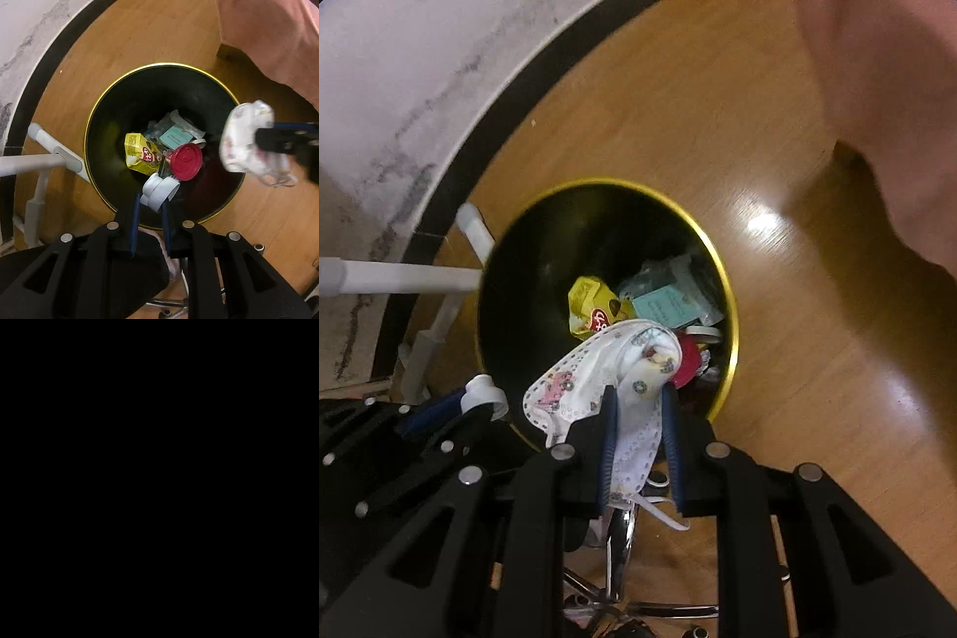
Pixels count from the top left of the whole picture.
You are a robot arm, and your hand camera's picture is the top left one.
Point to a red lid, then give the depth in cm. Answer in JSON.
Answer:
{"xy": [186, 158], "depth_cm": 34.9}

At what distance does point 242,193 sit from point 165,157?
1.002 feet

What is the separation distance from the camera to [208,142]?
0.343 meters

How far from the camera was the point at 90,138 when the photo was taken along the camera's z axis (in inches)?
8.96

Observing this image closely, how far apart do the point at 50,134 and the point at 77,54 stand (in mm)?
367

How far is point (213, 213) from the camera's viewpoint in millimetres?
208

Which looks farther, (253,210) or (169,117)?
(253,210)

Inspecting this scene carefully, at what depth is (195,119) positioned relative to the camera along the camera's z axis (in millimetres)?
332

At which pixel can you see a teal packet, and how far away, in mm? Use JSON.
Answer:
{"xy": [176, 137], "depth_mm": 354}

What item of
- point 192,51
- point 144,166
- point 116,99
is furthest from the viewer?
point 192,51

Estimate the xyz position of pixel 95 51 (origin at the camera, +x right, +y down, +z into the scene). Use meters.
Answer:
(-0.247, -0.443, 0.456)

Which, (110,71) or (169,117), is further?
(110,71)

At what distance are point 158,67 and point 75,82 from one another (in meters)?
0.459

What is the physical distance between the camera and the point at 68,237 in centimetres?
5.9

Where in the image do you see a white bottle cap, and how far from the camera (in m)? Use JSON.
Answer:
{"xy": [158, 190], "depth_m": 0.131}

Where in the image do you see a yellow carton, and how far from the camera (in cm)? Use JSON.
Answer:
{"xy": [138, 153], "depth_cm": 33.2}

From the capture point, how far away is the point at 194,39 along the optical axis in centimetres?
43.2

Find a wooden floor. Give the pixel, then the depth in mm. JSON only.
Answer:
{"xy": [257, 209], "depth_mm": 442}

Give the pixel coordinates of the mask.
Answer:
(244, 139)

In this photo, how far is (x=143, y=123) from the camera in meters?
0.378

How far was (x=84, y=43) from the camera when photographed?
1.495ft

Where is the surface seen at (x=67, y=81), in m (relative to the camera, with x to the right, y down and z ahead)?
(-0.369, -0.322, 0.469)

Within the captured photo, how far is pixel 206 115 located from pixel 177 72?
11.9cm
